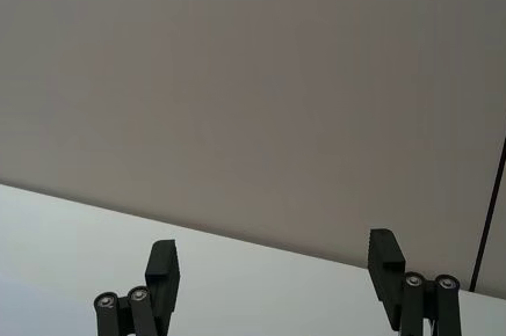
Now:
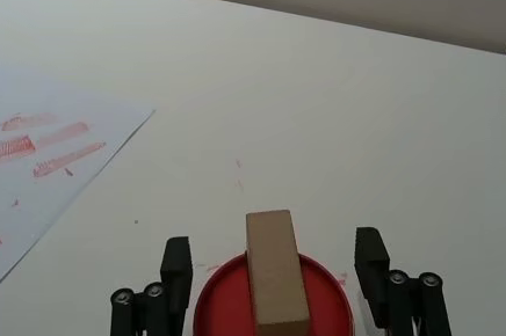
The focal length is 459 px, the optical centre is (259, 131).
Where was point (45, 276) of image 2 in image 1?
out of view
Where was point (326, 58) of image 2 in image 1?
[331, 294]
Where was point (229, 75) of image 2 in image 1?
[256, 312]
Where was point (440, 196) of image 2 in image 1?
out of view
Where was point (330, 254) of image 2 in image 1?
out of view
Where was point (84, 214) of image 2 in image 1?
out of view
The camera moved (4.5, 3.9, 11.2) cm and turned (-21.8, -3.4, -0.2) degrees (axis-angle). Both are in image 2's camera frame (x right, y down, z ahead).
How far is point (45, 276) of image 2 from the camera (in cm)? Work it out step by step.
In image 1: out of view, so can't triangulate
Depth by eye ≈ 21.4 cm
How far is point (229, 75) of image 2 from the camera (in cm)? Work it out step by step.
In image 1: (256, 312)
Lens distortion: small
Corrected for the turn = (256, 312) rotated by (21.8, 3.4, 0.2) degrees = (283, 129)
Shift in x = 283 − 229 = 54 px
Pixels from centre = 283 − 259 = 24 px
Depth = (focal length × move right − pixels from centre × move ahead) ÷ shift = (459 × 4.5 − 24 × 11.2) ÷ 54 = (2065.5 − 268.8) ÷ 54 = 1796.7 ÷ 54 = 33.3 cm
